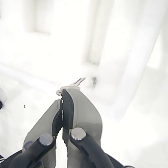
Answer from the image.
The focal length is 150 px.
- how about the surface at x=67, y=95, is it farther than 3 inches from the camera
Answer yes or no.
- yes
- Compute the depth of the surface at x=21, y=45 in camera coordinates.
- 8.5 inches
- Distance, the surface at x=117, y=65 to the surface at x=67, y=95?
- 3.0 inches
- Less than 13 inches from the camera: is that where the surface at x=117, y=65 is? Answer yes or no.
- yes
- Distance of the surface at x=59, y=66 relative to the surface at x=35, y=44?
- 1.9 inches
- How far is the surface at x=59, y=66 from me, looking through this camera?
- 7.8 inches
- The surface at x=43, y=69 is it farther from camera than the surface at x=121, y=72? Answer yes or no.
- yes
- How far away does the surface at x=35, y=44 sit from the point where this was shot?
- 8.0 inches
